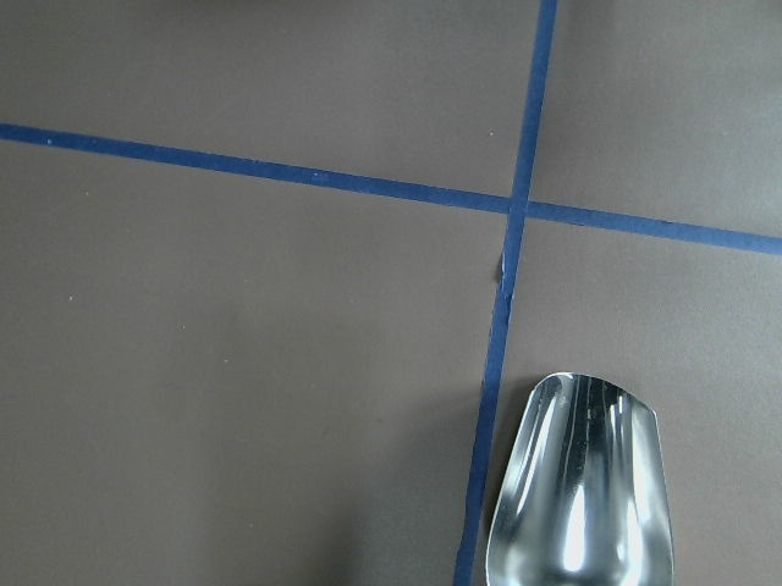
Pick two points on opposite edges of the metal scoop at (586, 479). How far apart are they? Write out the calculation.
Real size ~ 8.8 cm
Edges: (505, 479), (664, 479)
Size in the image = 664 - 505 = 159 px
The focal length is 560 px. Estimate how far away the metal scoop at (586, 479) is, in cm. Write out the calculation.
Distance = focal length * real size / size in the image = 560 * 8.8 / 159 = 31.0 cm
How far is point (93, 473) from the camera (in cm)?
33.5
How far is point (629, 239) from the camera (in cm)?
33.5
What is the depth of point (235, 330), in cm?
33.7
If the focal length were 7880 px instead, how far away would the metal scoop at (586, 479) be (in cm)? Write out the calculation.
Distance = focal length * real size / size in the image = 7880 * 8.8 / 159 = 436.1 cm
